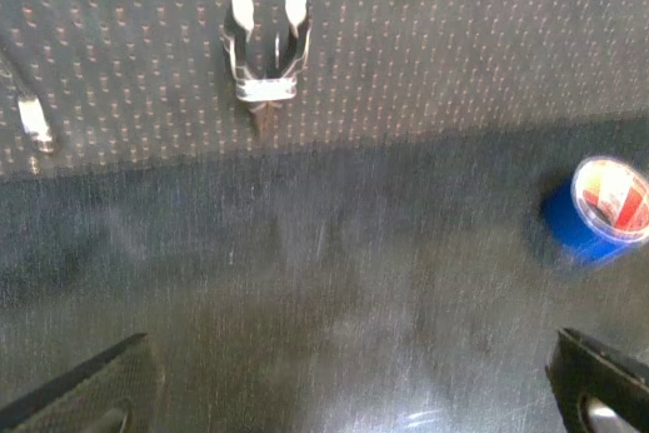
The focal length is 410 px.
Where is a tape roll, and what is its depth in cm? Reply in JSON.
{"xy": [613, 194], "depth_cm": 41.5}
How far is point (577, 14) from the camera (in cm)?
36.5
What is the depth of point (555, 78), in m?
0.427
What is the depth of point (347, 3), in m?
0.302
